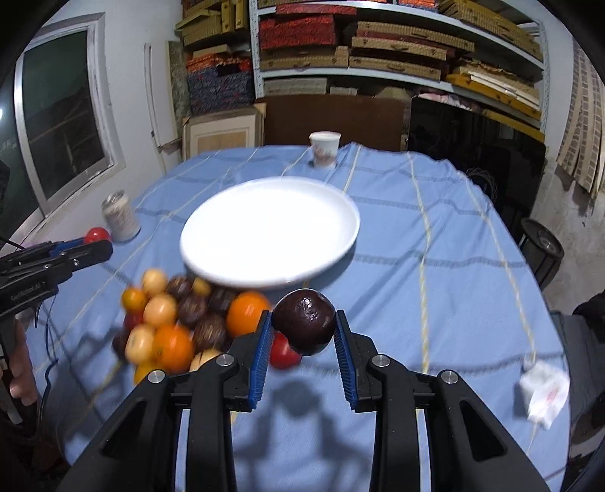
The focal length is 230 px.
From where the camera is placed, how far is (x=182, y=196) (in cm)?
47.6

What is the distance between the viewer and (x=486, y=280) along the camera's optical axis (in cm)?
24.8

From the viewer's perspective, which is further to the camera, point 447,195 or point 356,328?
point 447,195

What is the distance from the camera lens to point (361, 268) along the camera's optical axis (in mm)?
292

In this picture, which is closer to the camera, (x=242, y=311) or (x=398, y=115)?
(x=242, y=311)

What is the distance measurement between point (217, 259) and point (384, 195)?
0.34 metres

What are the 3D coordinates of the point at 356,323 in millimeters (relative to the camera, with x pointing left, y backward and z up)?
(-53, -228, -67)

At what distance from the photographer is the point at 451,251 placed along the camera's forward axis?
303mm

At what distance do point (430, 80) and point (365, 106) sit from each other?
43.8 centimetres

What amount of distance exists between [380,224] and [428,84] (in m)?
1.22

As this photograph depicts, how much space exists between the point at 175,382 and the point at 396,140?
4.698ft

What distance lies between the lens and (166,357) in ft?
0.57

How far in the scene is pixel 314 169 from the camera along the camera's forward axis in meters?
0.55

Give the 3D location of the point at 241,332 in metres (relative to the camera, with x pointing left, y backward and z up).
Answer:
(0.057, -0.200, -0.068)

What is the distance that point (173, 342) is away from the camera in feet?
0.60

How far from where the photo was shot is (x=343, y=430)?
15.2 cm

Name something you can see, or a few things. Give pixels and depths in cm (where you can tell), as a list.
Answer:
- light blue checked cloth [454,265]: 28.2 cm
- crumpled white wrapper [545,394]

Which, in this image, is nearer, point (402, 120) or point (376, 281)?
point (376, 281)
